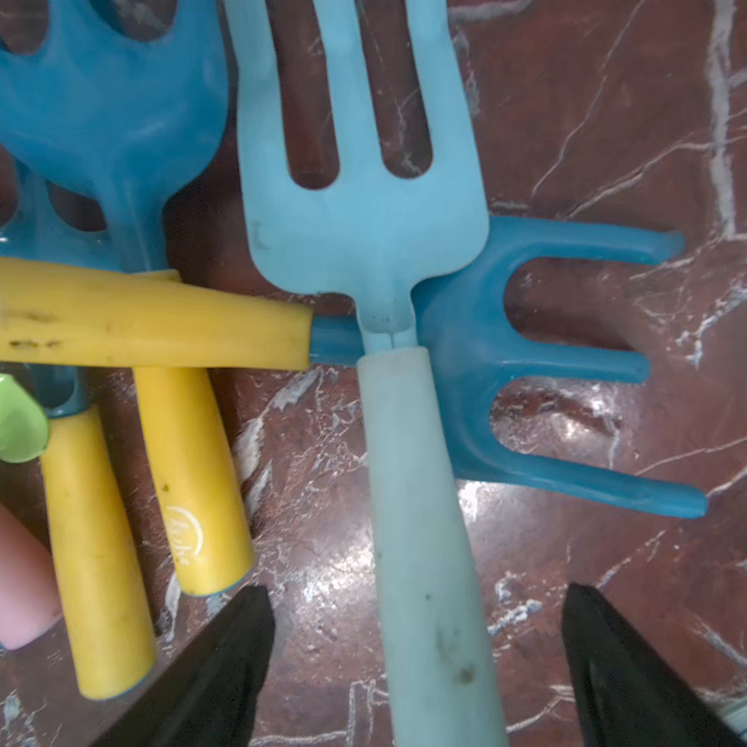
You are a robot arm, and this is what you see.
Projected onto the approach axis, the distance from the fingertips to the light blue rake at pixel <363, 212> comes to 2.1 in.
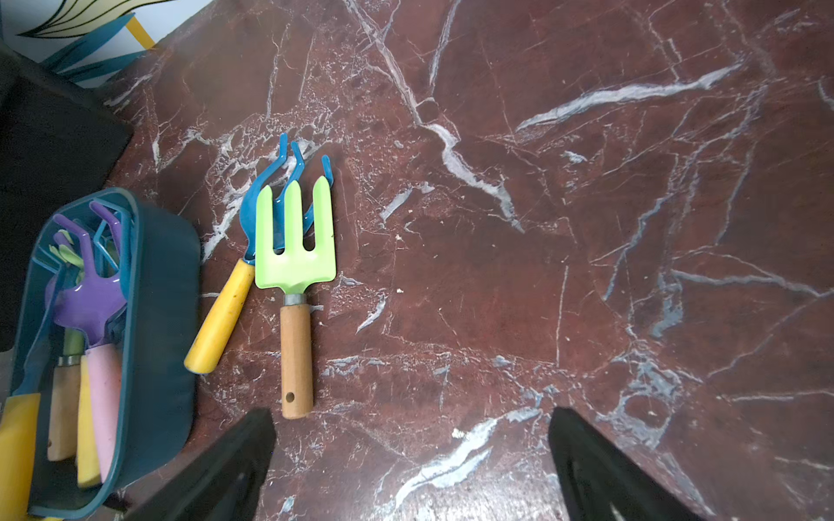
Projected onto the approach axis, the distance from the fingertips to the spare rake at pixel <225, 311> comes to 5.9 in.
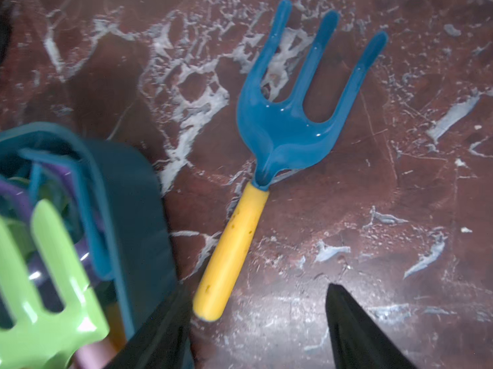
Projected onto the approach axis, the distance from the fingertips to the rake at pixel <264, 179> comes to 2.8 in.
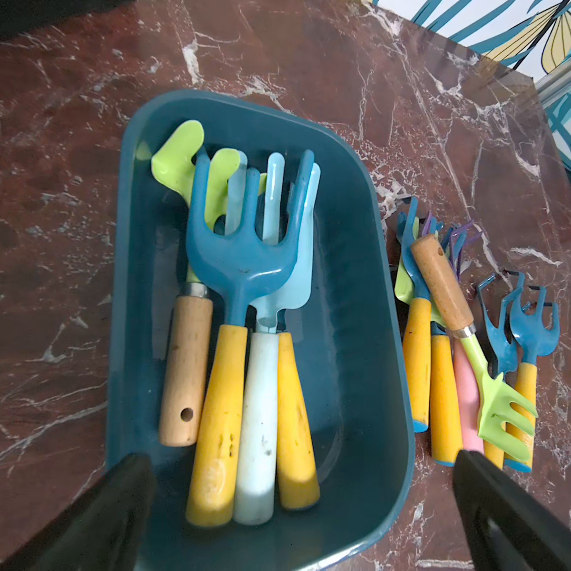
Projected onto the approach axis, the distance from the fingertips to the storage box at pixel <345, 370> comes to 5.3 in.
